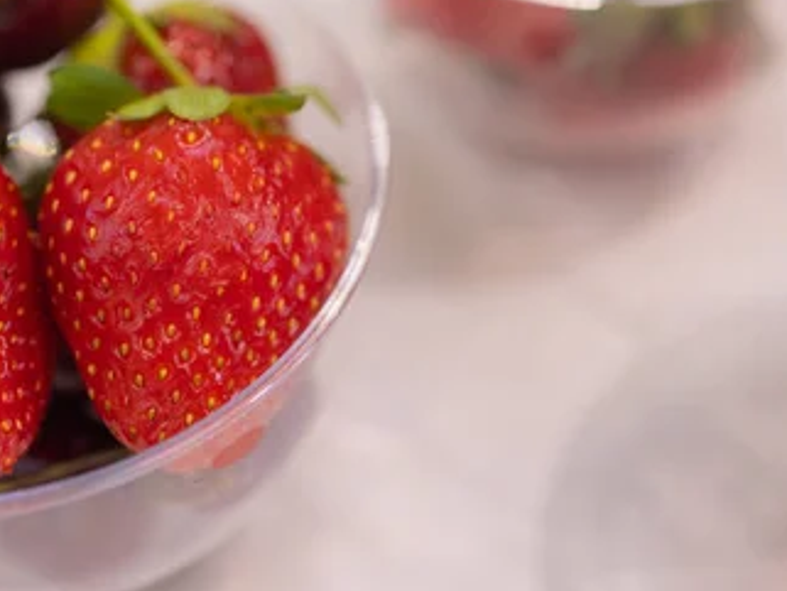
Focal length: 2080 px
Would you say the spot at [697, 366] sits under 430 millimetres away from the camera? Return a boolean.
true

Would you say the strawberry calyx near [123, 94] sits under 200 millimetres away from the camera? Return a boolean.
false

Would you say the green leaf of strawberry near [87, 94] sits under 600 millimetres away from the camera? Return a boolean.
true

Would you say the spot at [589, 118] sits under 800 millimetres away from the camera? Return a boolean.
true

